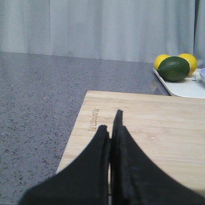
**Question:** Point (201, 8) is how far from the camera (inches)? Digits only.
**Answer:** 27

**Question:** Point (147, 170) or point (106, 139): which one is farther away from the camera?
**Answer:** point (106, 139)

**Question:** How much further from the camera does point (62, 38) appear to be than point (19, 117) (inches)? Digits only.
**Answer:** 16

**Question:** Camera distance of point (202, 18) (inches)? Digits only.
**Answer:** 27

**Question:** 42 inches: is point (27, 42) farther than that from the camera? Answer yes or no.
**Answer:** No

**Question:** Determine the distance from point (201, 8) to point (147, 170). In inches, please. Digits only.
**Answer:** 30

